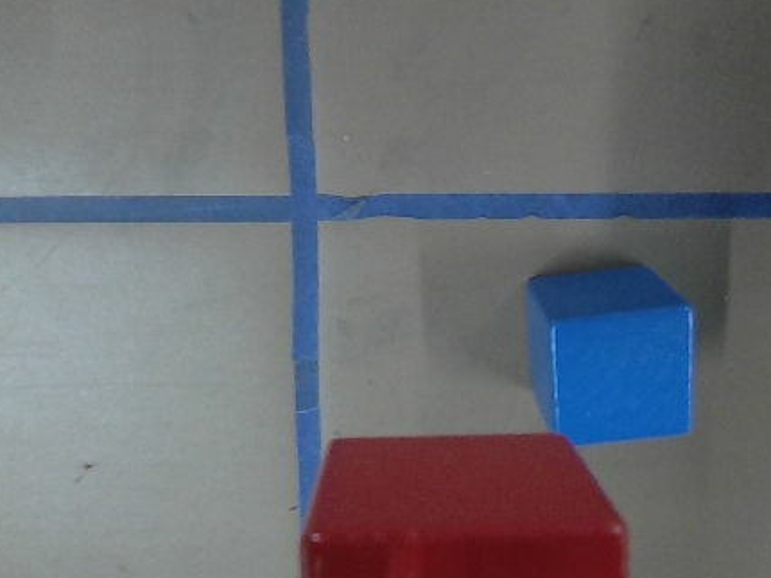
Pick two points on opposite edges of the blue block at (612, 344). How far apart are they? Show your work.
Actual span: about 6.3 cm
Opposite edges: (605, 272), (621, 438)
Span in pixels = sqrt((621 - 605)^2 + (438 - 272)^2) = 167 px
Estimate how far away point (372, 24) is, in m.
0.292
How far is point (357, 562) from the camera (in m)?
0.129
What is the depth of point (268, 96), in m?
0.300
